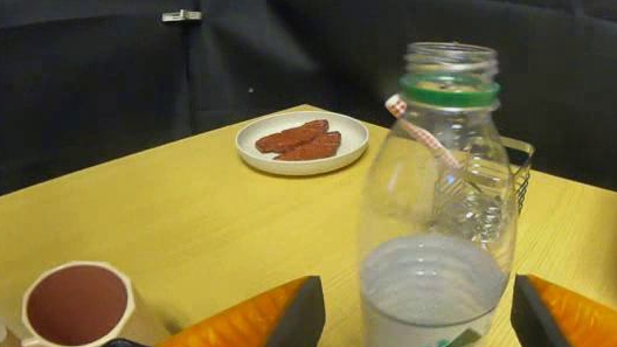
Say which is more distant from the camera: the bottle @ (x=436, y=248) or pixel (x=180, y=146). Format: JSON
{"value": "pixel (x=180, y=146)"}
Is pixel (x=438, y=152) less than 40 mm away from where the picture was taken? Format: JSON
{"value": false}
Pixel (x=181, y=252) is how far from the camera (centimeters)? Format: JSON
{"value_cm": 36.8}
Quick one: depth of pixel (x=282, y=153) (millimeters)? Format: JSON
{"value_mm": 548}
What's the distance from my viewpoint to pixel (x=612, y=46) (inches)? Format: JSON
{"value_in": 13.9}
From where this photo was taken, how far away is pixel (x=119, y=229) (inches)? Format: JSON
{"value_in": 15.9}
